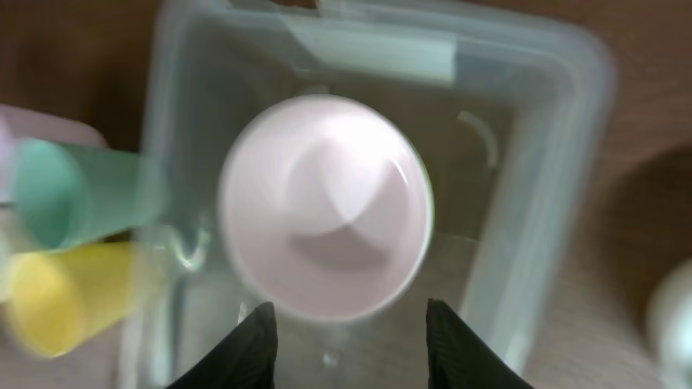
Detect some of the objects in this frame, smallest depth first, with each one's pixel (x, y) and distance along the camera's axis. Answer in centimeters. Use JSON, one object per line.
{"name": "clear plastic bin", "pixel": [504, 112], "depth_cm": 21.5}
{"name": "white cup", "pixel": [325, 209], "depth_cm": 23.9}
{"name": "yellow cup", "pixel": [56, 302], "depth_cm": 26.7}
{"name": "green cup", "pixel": [64, 196], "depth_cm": 27.1}

